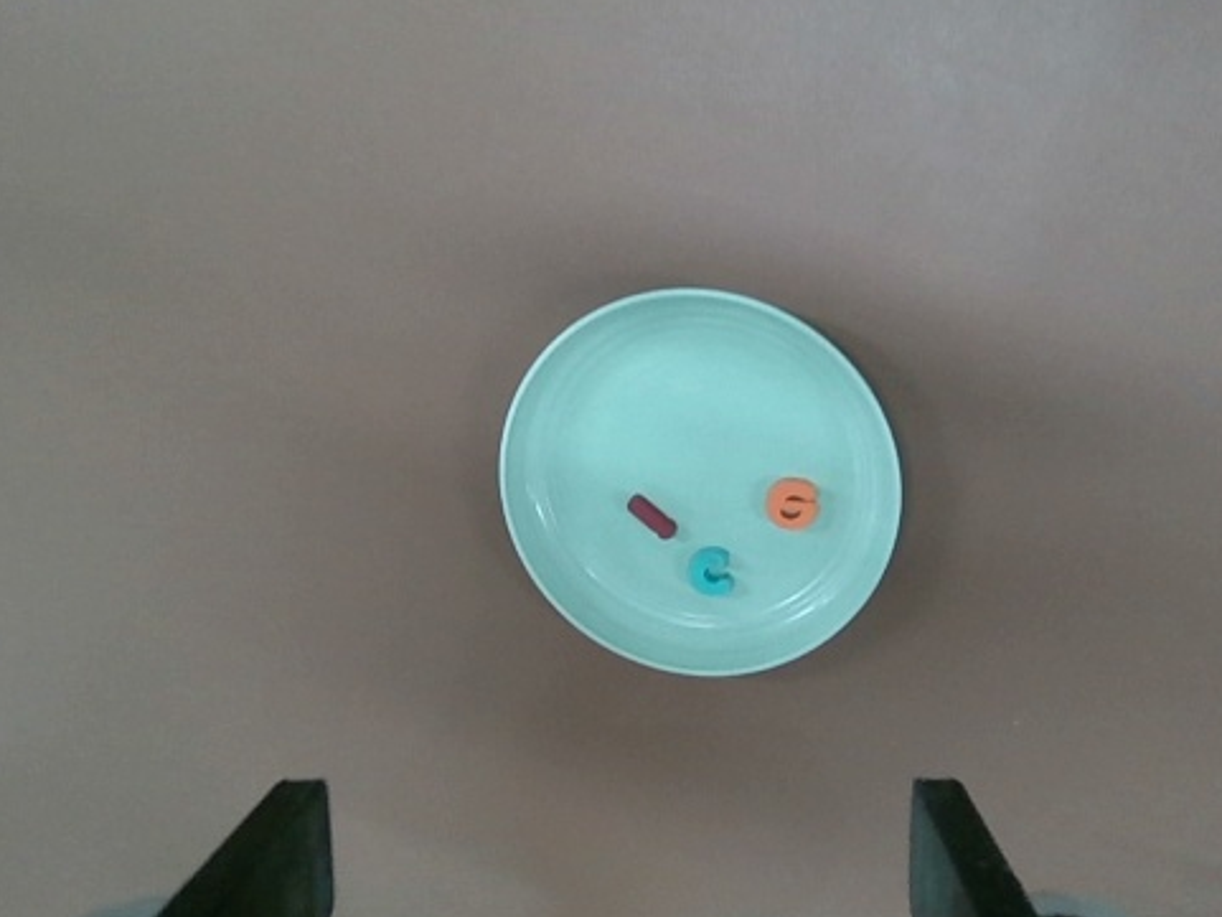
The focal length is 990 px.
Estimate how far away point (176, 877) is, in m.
0.65
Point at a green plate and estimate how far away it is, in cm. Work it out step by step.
Position in the image: (682, 397)
Edge pixels: (501, 482), (900, 482)
Size in pixels = 900 - 501 = 399 px
True size ~ 19.7 cm
Depth = focal length * true size / size in pixels = 990 * 19.7 / 399 = 48.9 cm
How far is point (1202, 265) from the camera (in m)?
0.43
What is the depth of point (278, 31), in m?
0.48
